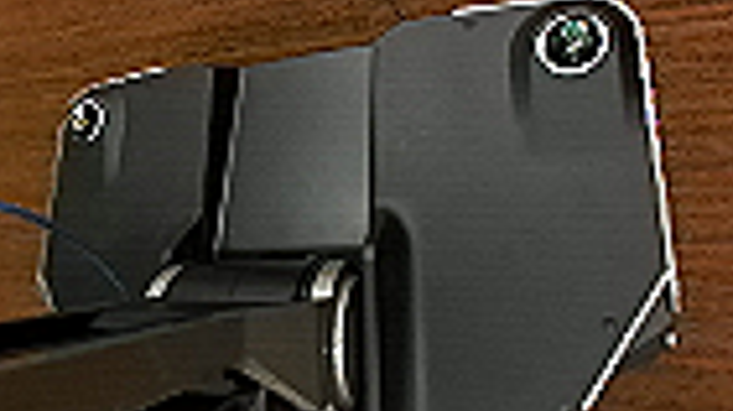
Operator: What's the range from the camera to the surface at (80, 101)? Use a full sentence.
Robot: Seen from the camera, the surface at (80, 101) lies at a depth of 56.8 cm.
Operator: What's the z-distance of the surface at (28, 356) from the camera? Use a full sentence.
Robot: In camera coordinates, the surface at (28, 356) has a depth of 14.8 cm.
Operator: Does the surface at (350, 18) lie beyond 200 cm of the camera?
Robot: Nope.
